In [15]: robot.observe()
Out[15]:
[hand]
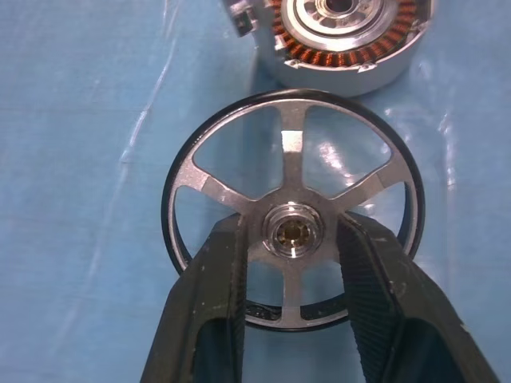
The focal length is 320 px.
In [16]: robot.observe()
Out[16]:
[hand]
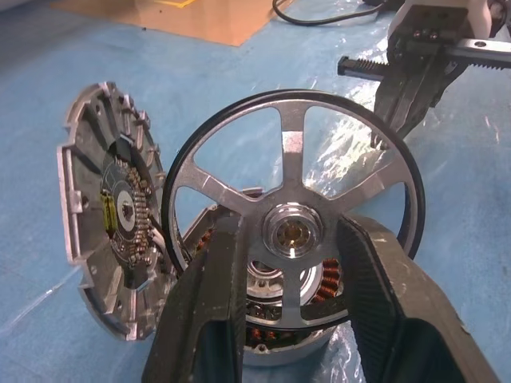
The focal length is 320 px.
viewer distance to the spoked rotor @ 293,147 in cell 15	3.6 inches
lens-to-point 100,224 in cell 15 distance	6.8 inches
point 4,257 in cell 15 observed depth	6.9 inches
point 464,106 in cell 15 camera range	6.3 inches
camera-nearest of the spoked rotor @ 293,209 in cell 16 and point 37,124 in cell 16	the spoked rotor @ 293,209 in cell 16
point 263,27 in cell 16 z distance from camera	18.1 inches
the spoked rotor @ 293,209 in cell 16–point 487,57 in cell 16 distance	6.9 inches
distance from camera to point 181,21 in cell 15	8.2 inches
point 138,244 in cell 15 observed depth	6.5 inches
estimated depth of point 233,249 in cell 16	2.8 inches
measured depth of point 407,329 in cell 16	2.3 inches
